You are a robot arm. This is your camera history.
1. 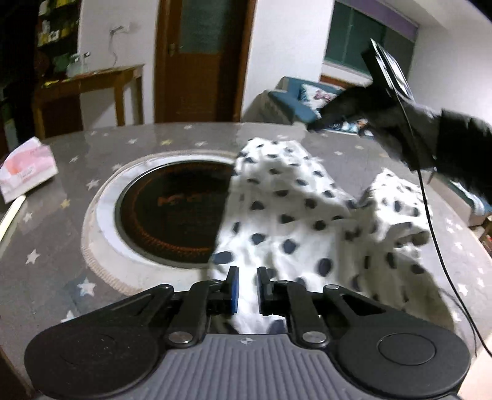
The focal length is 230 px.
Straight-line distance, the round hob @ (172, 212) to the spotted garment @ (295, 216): 16.5 cm.
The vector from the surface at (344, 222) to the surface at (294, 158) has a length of 18.7 cm.
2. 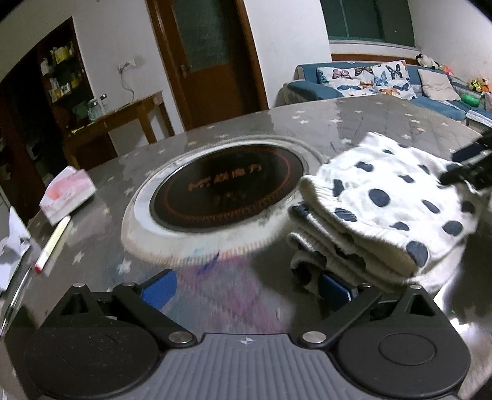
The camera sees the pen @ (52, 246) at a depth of 28.2 cm.
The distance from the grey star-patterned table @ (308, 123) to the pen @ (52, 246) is 54.5 cm.
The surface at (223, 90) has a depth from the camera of 214.3 cm.
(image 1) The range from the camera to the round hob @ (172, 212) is 29.6 cm.
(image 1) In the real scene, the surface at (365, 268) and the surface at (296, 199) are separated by 14.0 cm, point to point.
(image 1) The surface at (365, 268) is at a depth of 24.1 cm.
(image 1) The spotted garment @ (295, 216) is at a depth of 30.2 cm.
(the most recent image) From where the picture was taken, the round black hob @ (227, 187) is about 30.8 cm away.
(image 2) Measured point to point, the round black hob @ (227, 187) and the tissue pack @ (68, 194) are 31.7 cm apart.
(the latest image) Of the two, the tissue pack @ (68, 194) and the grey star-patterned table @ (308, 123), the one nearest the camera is the tissue pack.
